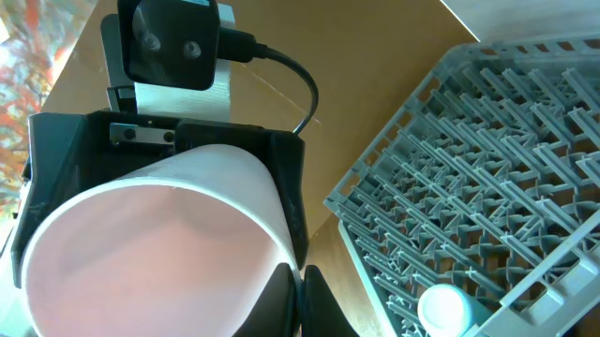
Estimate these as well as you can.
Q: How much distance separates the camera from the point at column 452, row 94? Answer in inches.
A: It's 26.2 inches away.
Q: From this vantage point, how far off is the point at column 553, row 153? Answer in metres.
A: About 0.402 metres.
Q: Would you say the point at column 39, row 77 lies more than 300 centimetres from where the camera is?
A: no
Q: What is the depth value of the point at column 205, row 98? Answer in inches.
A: 7.2 inches or so.
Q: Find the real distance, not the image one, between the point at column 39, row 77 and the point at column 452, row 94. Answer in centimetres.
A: They're about 244.3 centimetres apart.
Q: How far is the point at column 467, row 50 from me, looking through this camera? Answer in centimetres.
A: The point at column 467, row 50 sits about 62.4 centimetres away.
